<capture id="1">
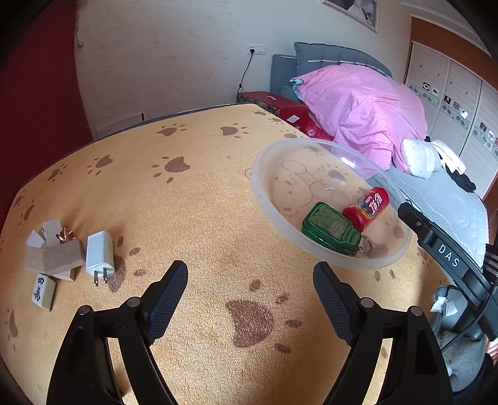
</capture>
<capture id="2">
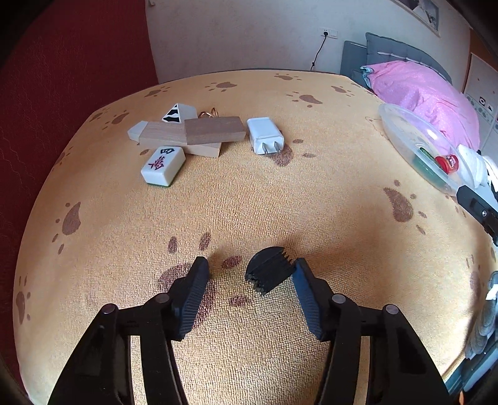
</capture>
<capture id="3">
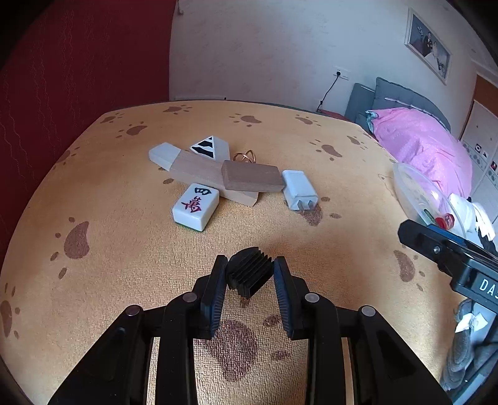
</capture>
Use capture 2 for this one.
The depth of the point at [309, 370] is 0.084 meters.
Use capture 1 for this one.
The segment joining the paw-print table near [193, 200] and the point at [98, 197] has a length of 0.156 meters.
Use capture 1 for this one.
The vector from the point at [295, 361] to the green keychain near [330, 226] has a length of 0.137 meters.
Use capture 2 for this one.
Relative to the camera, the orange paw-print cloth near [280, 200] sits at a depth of 0.158 meters.
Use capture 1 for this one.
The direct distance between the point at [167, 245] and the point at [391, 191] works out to 0.316 meters.
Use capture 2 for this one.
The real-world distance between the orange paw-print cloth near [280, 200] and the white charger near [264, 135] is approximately 0.066 meters.
